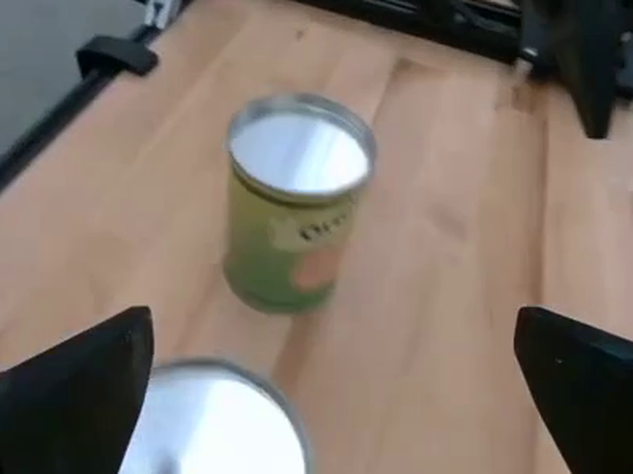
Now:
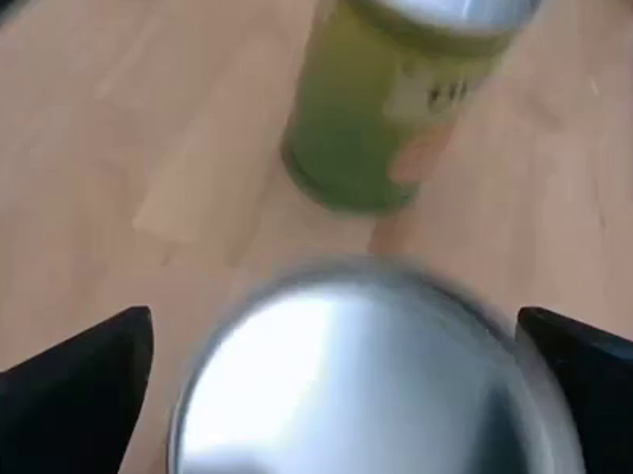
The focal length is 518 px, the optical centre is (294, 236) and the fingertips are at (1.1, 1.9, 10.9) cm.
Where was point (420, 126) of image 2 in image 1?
[305, 251]
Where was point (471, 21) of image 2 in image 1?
[311, 190]
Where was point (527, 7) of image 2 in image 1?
[368, 166]
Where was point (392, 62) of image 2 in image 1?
[269, 215]
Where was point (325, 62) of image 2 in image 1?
[236, 210]
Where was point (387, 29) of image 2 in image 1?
[260, 195]
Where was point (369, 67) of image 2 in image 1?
[257, 217]
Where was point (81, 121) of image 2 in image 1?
[76, 244]
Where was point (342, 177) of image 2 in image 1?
[261, 286]
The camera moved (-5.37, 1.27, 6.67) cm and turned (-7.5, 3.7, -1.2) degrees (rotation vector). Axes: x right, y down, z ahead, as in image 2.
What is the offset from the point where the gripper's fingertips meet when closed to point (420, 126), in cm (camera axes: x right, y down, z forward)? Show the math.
Match in image 1: (305, 251)
Lens distortion: small
With the camera's turn undone = (305, 251) rotated by (7.5, -3.7, 1.2) degrees = (272, 183)
Shift in x = 272 - 420 = -148 px
Pixels from centre = 272 - 294 = -22 px
Depth = (focal length × move right - pixels from centre × move ahead) / shift = (518 × (-5.37) - (-22) × 6.67) / (-148) = (-2781.66 - (-146.74)) / (-148) = -2634.92 / (-148) = 17.8 cm
Right of the camera = (x - centre x) × depth / focal length = (420 - 294) × 17.8 / 518 = 4.3 cm
Down from the camera = (y - centre y) × depth / focal length = (126 - 236) × 17.8 / 518 = -3.8 cm
Offset = (right, down, depth) - fingertips = (4.3, -3.8, 17.8) - (1.1, 1.9, 10.9) = (3.2, -5.7, 6.9) cm
Between the fingers? no
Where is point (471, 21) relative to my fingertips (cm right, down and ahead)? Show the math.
Match in image 1: (311, 190)
Lens distortion: small
With the camera's turn undone = (311, 190) rotated by (7.5, -3.7, 1.2) degrees = (279, 120)
Shift in x = 279 - 471 = -192 px
Pixels from centre = 279 - 294 = -15 px
Depth = (focal length × move right - pixels from centre × move ahead) / shift = (518 × (-5.37) - (-15) × 6.67) / (-192) = (-2781.66 - (-100.05)) / (-192) = -2681.61 / (-192) = 14.0 cm
Right of the camera = (x - centre x) × depth / focal length = (471 - 294) × 14.0 / 518 = 4.8 cm
Down from the camera = (y - centre y) × depth / focal length = (21 - 236) × 14.0 / 518 = -5.8 cm
Offset = (right, down, depth) - fingertips = (4.8, -5.8, 14.0) - (1.1, 1.9, 10.9) = (3.7, -7.7, 3.1) cm
Between the fingers? no
